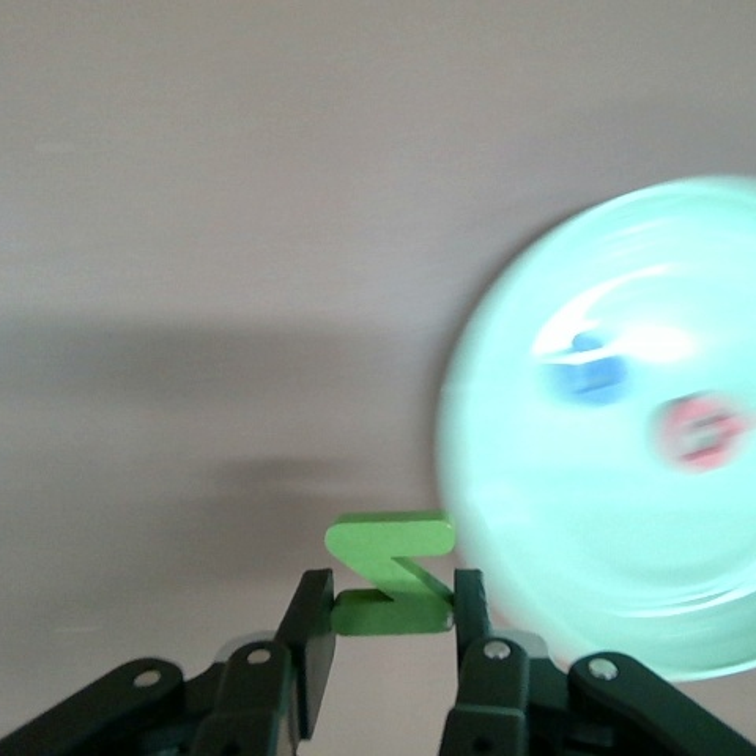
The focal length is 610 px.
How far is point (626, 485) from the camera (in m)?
0.26
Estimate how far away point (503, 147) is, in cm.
24.7
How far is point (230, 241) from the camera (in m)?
0.24
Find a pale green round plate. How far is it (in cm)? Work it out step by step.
Pixel: (685, 421)
Edges: (685, 180), (685, 678)
Span in the image = 678 - 180 = 498 px
Actual span ≈ 19.8 cm
Depth = focal length · actual span / span in the image = 610 · 19.8 / 498 = 24.3 cm
